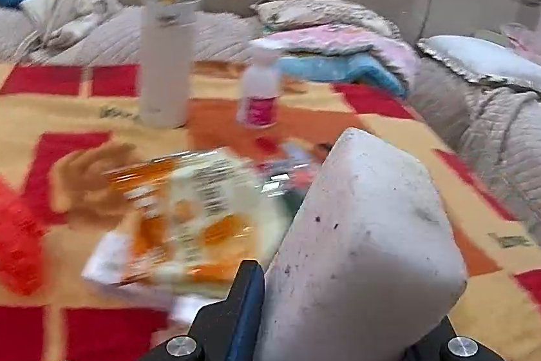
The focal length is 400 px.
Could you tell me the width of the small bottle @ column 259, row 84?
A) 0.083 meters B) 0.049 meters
B)
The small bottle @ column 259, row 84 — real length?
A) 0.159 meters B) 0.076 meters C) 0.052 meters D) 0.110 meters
D)
